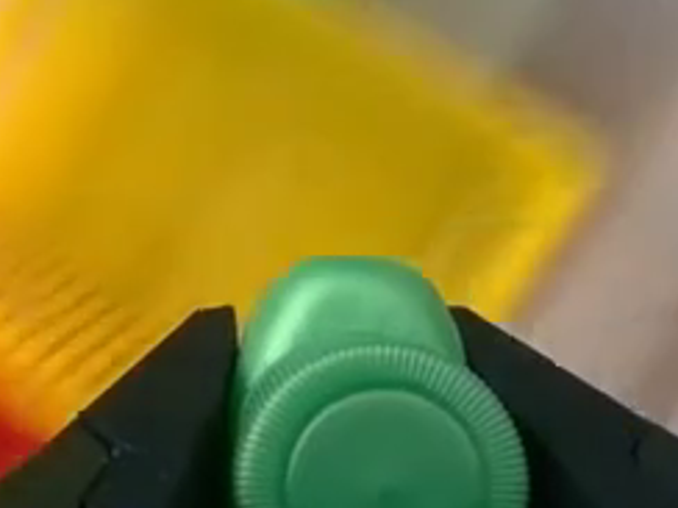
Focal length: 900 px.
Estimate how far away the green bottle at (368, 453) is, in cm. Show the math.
Real span ≈ 2.3 cm
Edge pixels: (234, 453), (523, 453)
Span in pixels = 523 − 234 = 289 px
Depth = focal length × real span ÷ span in pixels = 900 × 2.3 ÷ 289 = 7.2 cm
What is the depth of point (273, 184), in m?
0.248
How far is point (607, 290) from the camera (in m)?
0.233
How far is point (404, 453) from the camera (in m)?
0.067
